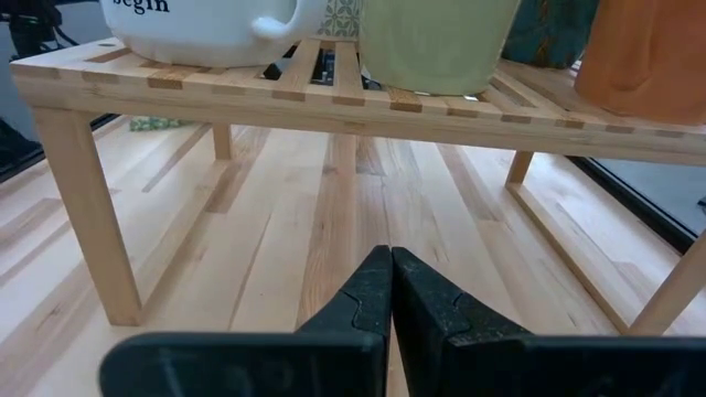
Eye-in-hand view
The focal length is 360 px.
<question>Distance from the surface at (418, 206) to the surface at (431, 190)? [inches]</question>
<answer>2.0 inches.</answer>
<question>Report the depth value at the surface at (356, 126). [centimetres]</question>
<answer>18.0 centimetres.</answer>
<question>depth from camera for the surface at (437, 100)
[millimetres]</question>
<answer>186 millimetres.</answer>
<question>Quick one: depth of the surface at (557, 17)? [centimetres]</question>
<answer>29.0 centimetres.</answer>
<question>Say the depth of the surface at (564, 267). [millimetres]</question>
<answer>369 millimetres.</answer>
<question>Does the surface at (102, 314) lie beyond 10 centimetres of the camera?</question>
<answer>Yes.</answer>
